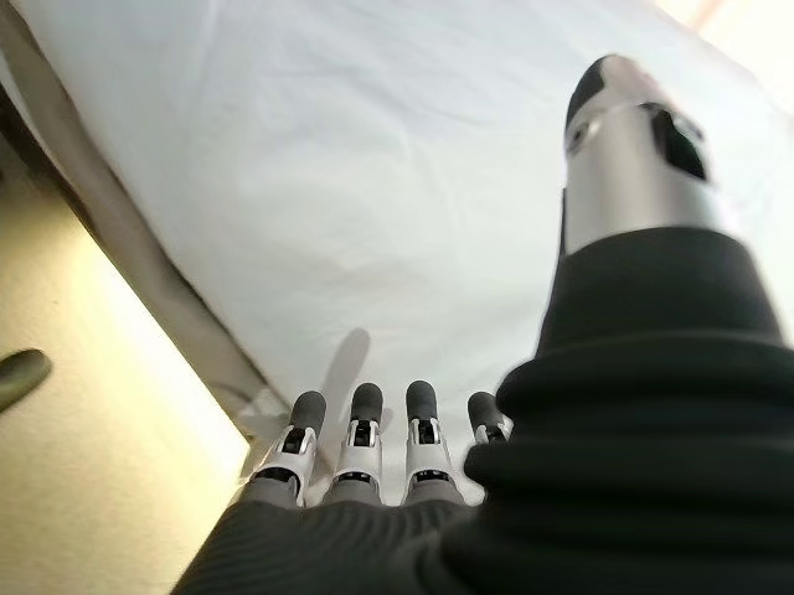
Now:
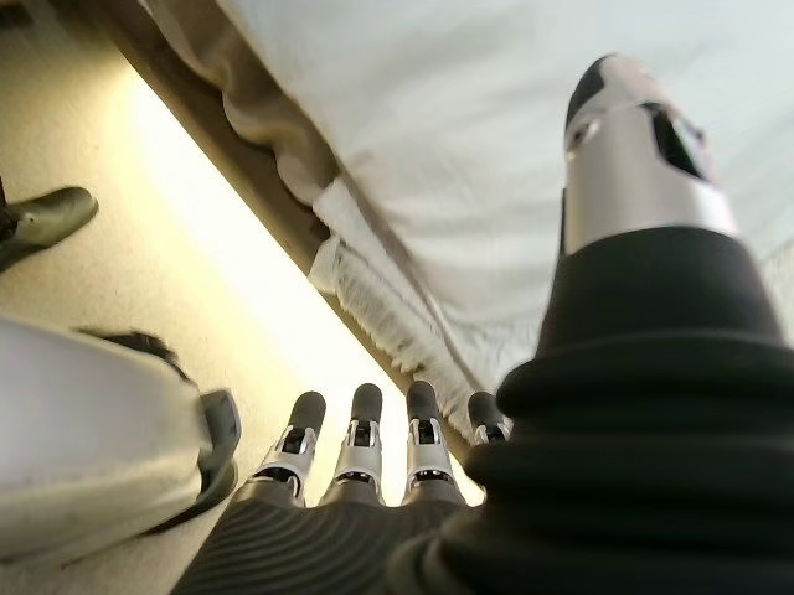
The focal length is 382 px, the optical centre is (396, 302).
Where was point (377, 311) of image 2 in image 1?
hidden
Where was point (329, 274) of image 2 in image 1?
hidden
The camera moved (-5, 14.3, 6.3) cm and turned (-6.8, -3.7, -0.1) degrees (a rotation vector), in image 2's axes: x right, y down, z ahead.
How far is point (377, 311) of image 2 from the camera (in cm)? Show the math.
Match in image 1: hidden, so can't triangulate
Estimated depth ≈ 34.5 cm
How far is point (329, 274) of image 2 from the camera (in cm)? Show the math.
Match in image 1: hidden, so can't triangulate
Estimated depth ≈ 36.5 cm
